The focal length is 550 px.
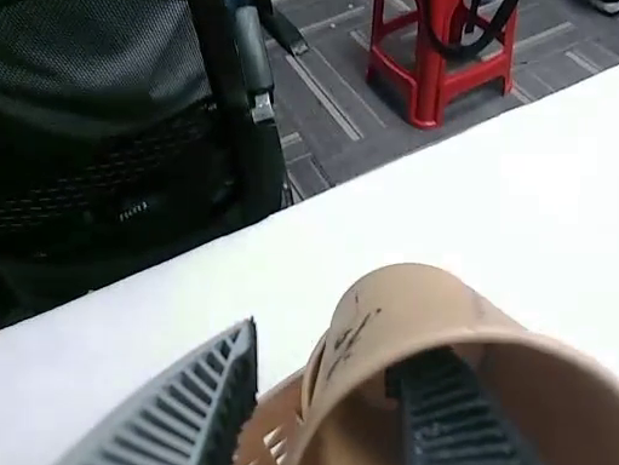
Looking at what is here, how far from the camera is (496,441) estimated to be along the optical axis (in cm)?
8.9

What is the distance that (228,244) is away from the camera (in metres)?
0.43

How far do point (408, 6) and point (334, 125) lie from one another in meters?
0.43

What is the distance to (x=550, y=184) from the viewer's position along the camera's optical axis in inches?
17.20

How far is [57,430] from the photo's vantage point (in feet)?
1.16

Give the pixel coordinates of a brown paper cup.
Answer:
(469, 343)

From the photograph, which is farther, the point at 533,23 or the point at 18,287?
the point at 533,23

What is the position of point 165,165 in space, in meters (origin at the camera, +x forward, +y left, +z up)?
(0.716, 0.190, 0.089)

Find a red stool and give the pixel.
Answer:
[445,28]

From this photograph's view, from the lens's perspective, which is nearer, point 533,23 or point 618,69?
point 618,69

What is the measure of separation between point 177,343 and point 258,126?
1.283ft

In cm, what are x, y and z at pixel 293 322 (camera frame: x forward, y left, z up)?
(39.0, 1.1, -6.4)

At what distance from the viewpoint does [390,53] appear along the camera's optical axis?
1.46 meters

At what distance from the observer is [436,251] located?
40.8cm

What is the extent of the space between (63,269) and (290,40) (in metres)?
1.03

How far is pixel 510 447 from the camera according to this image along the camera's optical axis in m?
0.09

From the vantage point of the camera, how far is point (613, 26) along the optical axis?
1.55m

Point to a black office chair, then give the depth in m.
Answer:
(81, 101), 0.588 m

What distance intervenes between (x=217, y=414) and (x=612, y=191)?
417 mm

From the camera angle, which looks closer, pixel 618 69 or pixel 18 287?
pixel 618 69
